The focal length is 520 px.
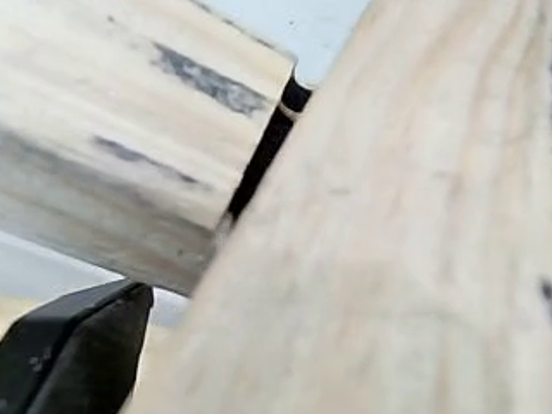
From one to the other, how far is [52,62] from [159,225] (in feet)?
0.070

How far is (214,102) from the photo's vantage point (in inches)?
2.57

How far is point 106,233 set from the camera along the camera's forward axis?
0.206 ft

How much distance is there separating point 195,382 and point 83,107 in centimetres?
3.3

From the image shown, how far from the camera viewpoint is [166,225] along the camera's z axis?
0.060 metres

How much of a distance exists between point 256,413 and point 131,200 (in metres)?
0.028

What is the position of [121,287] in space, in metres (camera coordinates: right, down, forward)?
(-0.027, 0.014, 0.090)

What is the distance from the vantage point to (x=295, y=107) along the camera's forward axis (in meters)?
0.071

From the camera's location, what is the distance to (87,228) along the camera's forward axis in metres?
0.063

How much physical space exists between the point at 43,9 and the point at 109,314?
4.1 centimetres

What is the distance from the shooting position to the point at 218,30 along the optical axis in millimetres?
72

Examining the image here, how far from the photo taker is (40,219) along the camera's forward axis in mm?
64

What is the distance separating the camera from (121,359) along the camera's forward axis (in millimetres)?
81

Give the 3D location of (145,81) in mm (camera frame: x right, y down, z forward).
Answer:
(-15, -14, 64)

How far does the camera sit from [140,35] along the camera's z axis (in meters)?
0.067

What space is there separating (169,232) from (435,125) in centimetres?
3.5

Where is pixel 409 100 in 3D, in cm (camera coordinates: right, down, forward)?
(1.7, -1.3, 6.8)

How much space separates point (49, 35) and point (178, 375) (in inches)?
1.65
